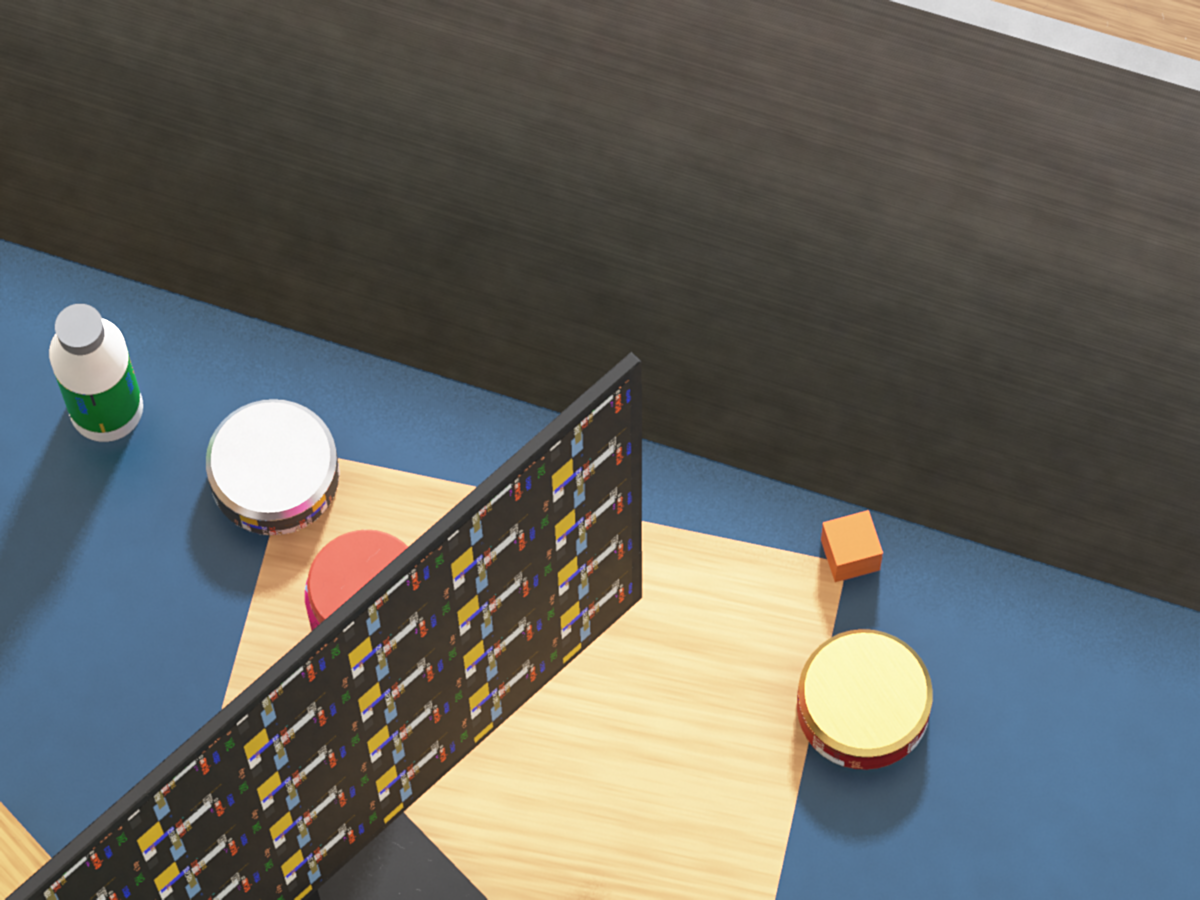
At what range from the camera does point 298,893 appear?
225.3 cm

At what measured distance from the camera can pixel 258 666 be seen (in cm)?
245.4

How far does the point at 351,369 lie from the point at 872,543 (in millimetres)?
369

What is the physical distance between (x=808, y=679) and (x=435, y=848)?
0.258 m

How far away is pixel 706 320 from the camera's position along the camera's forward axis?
2925 mm

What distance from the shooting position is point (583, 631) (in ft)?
7.552

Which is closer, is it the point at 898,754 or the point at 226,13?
the point at 898,754

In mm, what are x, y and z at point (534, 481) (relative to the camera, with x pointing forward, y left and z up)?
(2025, 35, -17)

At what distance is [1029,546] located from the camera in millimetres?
3116

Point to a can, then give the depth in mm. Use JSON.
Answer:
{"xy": [864, 699], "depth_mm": 2404}

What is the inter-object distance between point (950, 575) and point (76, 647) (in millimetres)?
567

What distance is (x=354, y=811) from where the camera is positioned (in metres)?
2.217

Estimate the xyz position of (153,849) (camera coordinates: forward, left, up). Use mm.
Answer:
(1995, 234, -209)

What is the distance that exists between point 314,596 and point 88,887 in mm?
414

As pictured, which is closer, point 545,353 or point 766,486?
point 766,486

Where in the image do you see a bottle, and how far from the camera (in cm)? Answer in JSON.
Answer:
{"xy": [95, 374], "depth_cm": 242.6}

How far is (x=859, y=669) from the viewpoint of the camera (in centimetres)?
241.1

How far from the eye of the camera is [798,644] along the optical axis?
96.67 inches

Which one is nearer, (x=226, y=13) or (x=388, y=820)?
(x=388, y=820)
